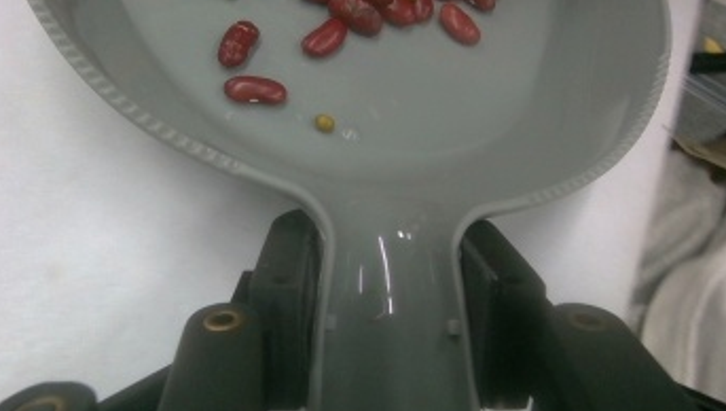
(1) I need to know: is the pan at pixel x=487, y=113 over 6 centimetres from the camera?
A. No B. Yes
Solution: B
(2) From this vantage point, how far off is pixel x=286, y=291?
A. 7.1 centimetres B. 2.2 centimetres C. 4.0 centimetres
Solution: A
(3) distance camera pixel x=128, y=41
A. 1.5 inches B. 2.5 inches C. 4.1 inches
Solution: C
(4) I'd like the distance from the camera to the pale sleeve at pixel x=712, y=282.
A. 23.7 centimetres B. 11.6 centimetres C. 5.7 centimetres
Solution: A
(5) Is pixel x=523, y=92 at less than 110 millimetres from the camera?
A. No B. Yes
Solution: A
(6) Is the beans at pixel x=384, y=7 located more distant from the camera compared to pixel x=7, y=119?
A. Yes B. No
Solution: A
